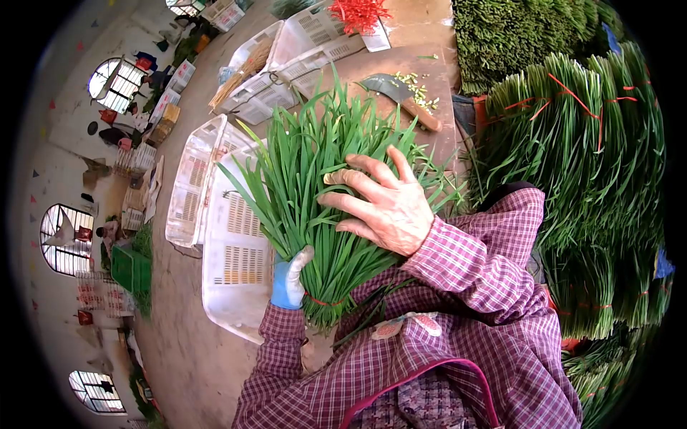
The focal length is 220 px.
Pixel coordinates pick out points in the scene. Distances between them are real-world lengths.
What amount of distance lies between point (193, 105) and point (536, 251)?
327.2cm

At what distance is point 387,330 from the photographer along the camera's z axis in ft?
0.906

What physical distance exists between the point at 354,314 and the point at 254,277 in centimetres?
65.5

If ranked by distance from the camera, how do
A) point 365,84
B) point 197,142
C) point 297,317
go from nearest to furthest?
point 297,317 → point 365,84 → point 197,142

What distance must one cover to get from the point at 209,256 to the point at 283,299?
23.69 inches

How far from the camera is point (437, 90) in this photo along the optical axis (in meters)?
0.442

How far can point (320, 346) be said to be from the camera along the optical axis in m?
0.799

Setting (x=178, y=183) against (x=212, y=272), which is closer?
(x=212, y=272)

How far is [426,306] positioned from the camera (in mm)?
405

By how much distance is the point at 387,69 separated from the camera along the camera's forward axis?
521mm

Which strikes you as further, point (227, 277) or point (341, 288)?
point (227, 277)

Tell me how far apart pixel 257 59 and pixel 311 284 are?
4.198 feet

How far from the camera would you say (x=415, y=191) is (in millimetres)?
245

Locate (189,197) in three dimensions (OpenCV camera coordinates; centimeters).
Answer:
(-96.4, -7.3, 110.4)

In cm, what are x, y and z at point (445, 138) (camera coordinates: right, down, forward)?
(21.2, -15.1, 41.5)

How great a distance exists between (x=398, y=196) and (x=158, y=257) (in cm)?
250.0

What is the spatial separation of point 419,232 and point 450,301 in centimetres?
23.1

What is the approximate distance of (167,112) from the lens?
6.501 ft

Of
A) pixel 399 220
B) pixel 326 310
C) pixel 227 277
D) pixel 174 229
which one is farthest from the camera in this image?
pixel 174 229

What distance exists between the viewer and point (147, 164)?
2.202 metres

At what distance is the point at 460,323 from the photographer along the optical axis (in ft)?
0.923

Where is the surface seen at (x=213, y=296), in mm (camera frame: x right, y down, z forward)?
(-530, 351, 716)

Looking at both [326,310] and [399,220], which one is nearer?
[399,220]
